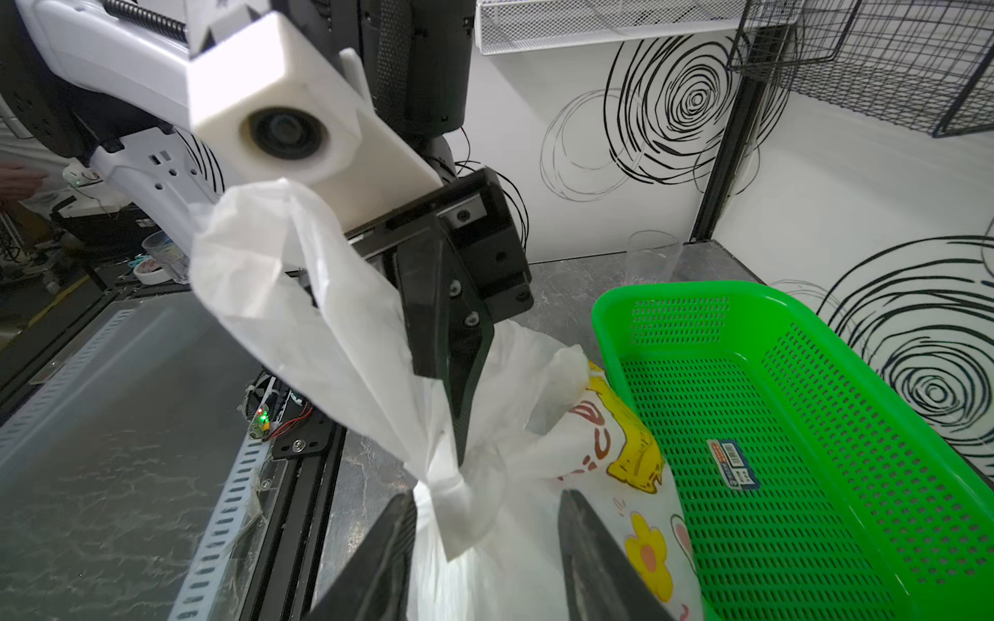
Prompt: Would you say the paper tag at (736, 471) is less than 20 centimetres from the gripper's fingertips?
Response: No

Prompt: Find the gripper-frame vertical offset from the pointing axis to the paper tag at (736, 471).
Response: Down by 23.5 centimetres

